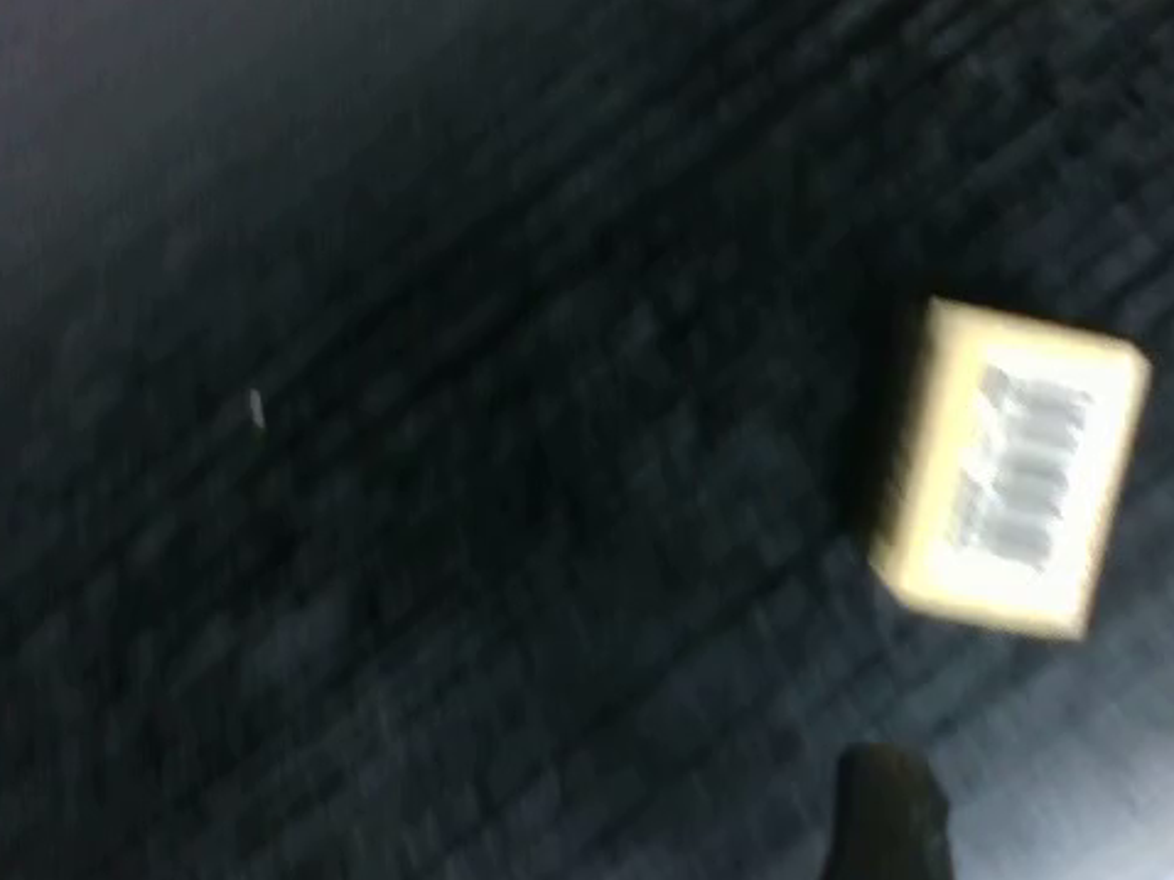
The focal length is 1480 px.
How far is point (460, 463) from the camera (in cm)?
17.9
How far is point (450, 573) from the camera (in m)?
0.181
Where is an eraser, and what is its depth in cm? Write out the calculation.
Position in the image: (1015, 441)
Opposite edges: (971, 621), (1044, 322)
Apparent size = √((1044 − 971)² + (621 − 322)²) = 308 px
Actual size ≈ 3.6 cm
Distance = focal length × actual size / apparent size = 1480 × 3.6 / 308 = 17.3 cm
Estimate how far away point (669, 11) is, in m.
0.174
